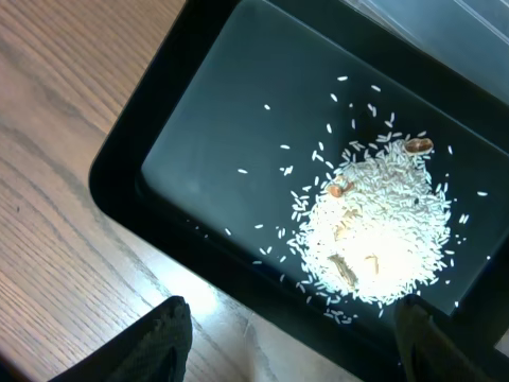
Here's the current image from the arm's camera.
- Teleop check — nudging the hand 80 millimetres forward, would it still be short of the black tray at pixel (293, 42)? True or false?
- true
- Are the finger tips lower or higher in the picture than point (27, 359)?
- higher
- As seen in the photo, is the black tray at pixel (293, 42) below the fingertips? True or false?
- false
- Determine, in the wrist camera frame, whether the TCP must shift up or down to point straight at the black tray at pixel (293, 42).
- up
